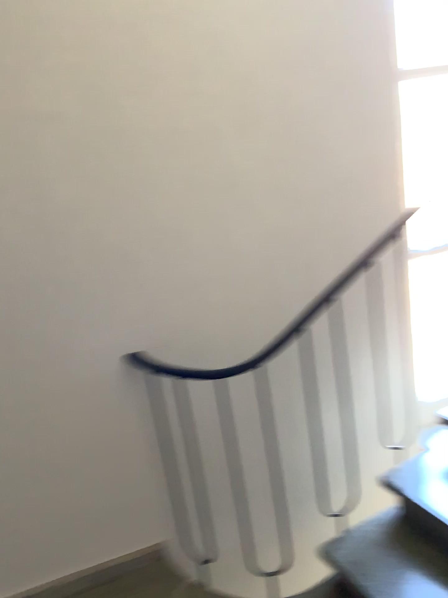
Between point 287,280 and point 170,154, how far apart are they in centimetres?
69

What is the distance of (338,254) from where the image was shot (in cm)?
212

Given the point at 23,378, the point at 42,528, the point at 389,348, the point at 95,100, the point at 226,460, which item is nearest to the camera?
the point at 95,100

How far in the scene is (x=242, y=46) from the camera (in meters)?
1.80

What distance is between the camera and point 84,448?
6.30 feet

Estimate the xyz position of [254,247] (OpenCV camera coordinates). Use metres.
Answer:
(0.12, -0.18, 1.98)

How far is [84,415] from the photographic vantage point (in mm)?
1892

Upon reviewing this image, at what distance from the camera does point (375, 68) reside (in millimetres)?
1995

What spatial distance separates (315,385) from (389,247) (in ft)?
2.28

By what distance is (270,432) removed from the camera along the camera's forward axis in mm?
2209

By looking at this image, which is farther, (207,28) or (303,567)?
(303,567)

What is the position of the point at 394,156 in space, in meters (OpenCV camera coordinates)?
(0.73, -0.58, 2.13)

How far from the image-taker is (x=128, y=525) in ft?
6.74

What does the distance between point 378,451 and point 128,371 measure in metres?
1.29

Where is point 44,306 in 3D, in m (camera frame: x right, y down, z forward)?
(-0.63, 0.05, 1.76)

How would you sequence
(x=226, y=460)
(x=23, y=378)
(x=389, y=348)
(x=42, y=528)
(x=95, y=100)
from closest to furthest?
(x=95, y=100)
(x=23, y=378)
(x=42, y=528)
(x=226, y=460)
(x=389, y=348)

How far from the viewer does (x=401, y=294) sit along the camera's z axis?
2.28m

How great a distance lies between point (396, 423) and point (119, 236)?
1594mm

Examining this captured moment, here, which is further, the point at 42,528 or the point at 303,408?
the point at 303,408

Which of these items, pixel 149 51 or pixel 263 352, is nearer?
pixel 149 51

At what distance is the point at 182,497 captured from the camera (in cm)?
210

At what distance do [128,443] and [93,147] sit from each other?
1132mm

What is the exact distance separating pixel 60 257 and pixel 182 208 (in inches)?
18.5
